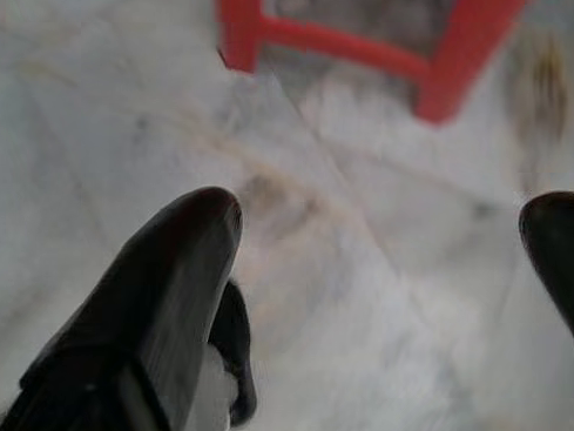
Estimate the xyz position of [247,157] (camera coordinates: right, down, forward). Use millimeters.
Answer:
(-54, -79, 651)

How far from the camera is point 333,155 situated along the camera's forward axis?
654 millimetres

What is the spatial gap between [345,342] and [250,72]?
390 mm

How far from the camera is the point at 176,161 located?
0.647m

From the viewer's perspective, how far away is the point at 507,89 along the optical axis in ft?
2.205

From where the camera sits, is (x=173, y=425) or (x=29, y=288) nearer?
(x=173, y=425)

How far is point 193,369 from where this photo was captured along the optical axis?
0.255 ft

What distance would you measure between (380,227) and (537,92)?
314 mm

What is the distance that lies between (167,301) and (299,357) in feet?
1.908

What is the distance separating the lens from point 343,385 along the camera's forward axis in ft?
2.021

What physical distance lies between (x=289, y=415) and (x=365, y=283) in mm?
200

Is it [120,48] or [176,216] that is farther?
[120,48]

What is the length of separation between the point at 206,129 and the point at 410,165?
0.286 m

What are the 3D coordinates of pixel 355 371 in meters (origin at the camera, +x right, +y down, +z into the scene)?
(0.090, 0.206, 0.617)

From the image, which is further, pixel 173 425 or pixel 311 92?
pixel 311 92

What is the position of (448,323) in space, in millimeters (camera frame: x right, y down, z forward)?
(217, 144, 620)

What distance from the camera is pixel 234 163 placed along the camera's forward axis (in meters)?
0.650

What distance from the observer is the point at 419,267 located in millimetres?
631

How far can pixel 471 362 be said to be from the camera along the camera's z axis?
615mm

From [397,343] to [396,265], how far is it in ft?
0.337

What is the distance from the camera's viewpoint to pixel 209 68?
666mm
